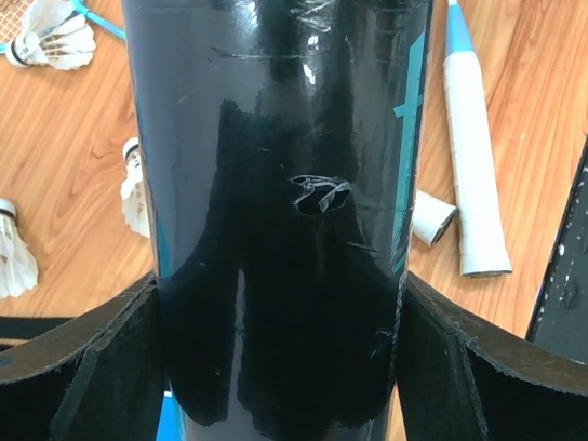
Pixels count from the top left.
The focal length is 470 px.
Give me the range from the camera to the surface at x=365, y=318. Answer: Close to 0.101 meters.
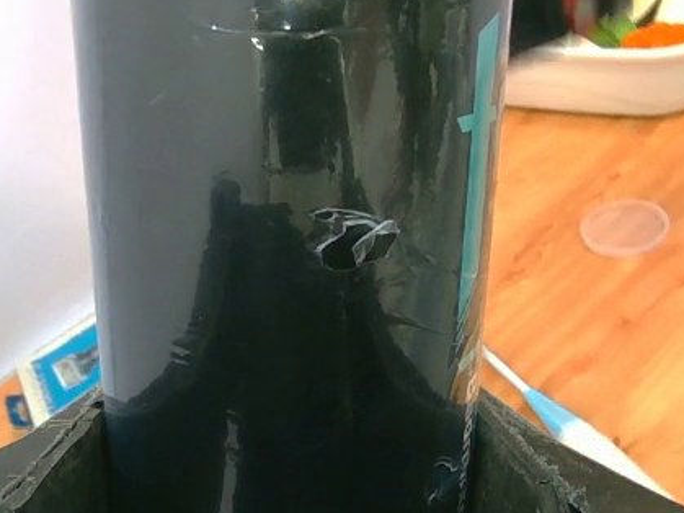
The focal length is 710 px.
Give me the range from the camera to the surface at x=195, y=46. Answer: Close to 0.086 meters.
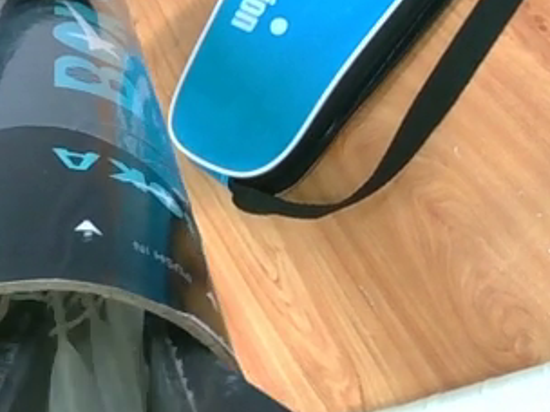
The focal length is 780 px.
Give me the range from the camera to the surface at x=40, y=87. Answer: Close to 0.165 meters.
